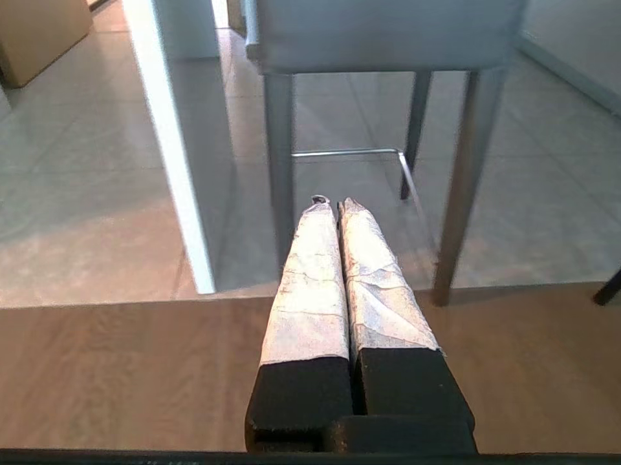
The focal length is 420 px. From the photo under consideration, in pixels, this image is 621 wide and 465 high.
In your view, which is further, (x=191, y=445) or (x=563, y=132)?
(x=563, y=132)

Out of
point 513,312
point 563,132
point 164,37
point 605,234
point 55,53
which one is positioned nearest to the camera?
point 164,37

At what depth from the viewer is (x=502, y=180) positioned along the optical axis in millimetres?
1367

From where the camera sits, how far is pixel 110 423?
2.462ft

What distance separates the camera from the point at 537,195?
130.3 centimetres

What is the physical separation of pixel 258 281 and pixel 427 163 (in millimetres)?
774

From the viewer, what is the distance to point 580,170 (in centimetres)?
141.0

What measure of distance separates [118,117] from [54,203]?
0.614 metres

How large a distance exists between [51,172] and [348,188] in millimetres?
1017

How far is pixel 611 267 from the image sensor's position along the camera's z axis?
3.488ft

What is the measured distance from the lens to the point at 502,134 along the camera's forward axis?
1604 millimetres

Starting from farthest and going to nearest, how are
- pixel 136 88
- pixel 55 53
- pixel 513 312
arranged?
pixel 55 53 → pixel 136 88 → pixel 513 312

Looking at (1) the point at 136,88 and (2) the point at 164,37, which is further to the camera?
(1) the point at 136,88

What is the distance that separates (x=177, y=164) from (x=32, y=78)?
189.6 cm

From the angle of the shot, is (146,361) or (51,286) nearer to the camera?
(146,361)

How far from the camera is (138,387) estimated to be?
804 mm

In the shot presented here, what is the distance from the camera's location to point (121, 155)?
58.70 inches

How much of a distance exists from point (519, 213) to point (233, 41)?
1.857 metres

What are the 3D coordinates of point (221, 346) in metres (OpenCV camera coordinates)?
(-0.189, 0.243, 0.880)

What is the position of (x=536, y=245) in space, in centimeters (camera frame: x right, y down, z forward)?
(60.5, 3.4, 112.8)

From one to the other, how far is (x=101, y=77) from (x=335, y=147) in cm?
137.4

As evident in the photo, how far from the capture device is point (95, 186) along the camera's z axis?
52.73 inches

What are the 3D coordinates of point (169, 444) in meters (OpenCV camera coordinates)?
(-0.249, 0.377, 0.724)
